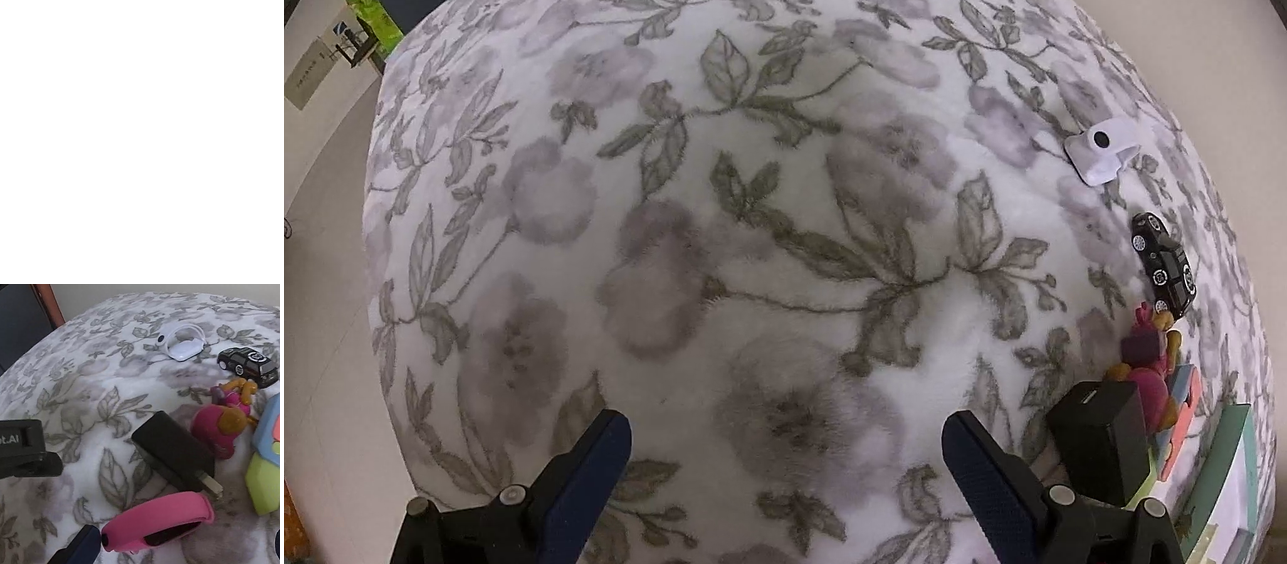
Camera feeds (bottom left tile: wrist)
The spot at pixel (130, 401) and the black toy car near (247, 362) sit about 13 cm from each other.
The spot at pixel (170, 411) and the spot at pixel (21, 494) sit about 18 cm from each other.
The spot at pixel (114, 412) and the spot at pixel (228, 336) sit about 19 cm from each other.
